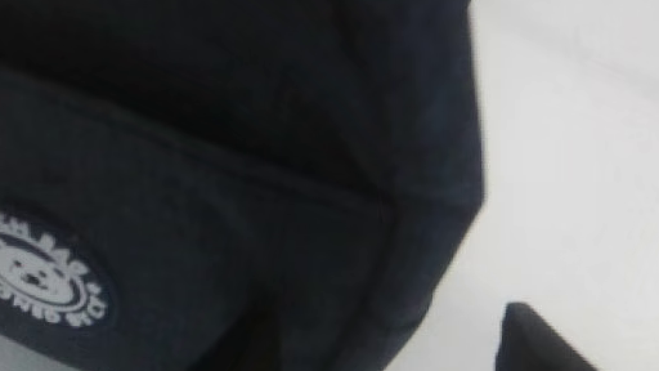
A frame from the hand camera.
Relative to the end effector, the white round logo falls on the left.
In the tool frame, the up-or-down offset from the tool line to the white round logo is 2.0 cm up.
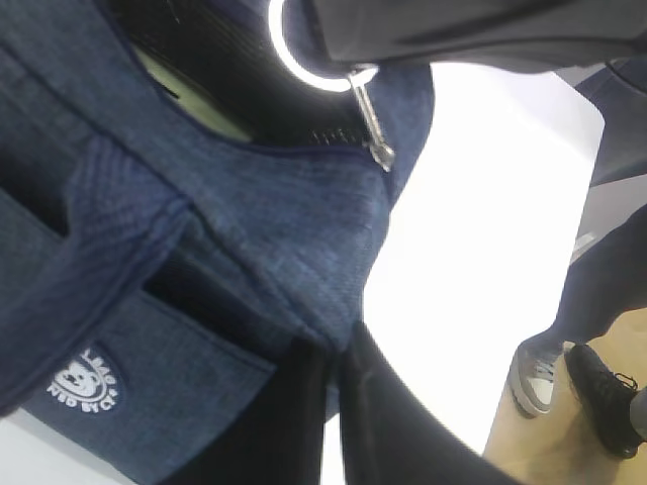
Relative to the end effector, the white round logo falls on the left.
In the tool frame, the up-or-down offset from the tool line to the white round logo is 1.9 cm down.
